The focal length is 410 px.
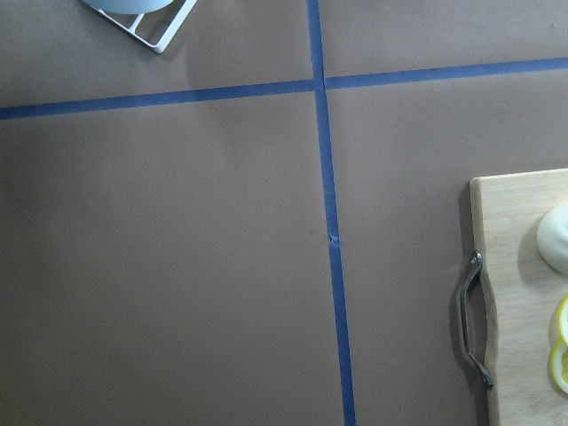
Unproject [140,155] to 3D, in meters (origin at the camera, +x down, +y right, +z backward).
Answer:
(-0.051, -0.122, -0.352)

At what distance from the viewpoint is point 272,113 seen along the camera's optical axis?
0.353 metres

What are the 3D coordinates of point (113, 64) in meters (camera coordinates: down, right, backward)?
(-0.128, -0.145, -0.349)

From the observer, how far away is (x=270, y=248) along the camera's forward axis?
1.167 ft

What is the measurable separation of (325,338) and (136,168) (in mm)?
219

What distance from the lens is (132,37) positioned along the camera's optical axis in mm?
349

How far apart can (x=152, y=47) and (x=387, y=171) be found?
22.4cm

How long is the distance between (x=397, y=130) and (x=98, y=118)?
0.837ft

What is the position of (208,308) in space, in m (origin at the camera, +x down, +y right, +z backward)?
(0.080, -0.066, -0.356)

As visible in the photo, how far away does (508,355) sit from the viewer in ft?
1.138

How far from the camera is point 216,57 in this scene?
35.1cm

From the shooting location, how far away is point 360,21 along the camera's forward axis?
0.352 meters

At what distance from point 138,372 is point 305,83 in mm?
287

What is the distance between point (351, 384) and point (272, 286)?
4.35 inches

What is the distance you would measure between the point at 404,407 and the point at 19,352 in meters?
0.337

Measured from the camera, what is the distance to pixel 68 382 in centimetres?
35.5

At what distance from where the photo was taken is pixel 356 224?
35.6cm

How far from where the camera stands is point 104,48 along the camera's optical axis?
34.9 cm
